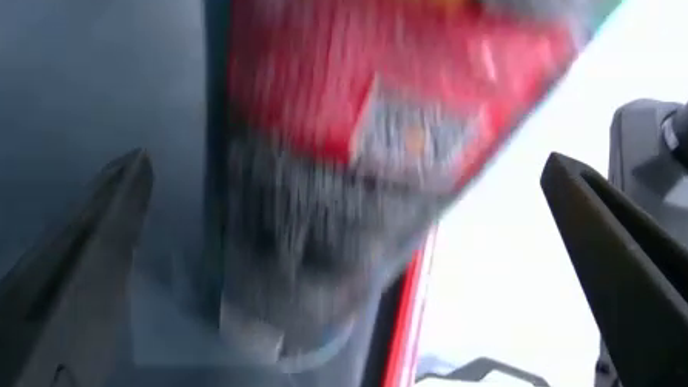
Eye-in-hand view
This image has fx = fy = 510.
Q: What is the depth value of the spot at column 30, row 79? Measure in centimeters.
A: approximately 24 cm
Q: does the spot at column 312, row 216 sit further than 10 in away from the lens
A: no
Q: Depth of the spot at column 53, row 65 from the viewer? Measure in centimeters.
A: approximately 25 cm
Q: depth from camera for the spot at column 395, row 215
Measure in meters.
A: approximately 0.11 m
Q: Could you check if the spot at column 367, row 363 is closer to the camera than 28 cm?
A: yes
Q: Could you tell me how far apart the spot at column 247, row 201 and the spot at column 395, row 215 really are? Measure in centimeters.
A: approximately 3 cm
